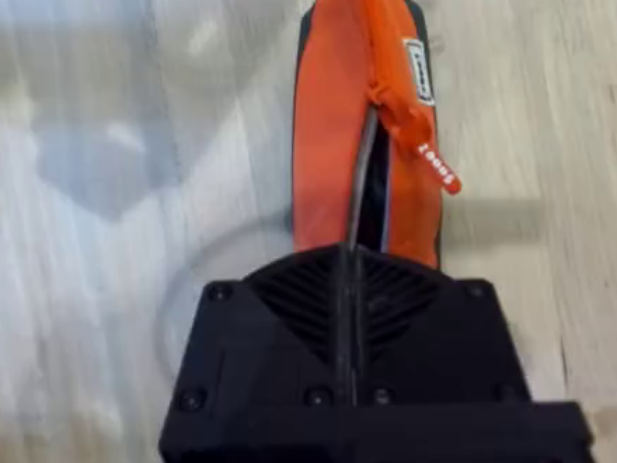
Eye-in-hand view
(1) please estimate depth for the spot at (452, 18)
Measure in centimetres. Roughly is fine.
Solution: 32
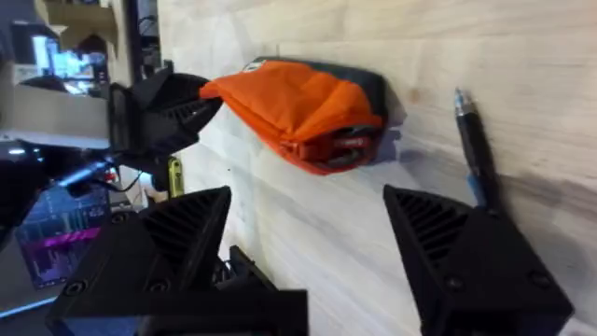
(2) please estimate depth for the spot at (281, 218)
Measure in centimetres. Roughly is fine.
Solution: 45
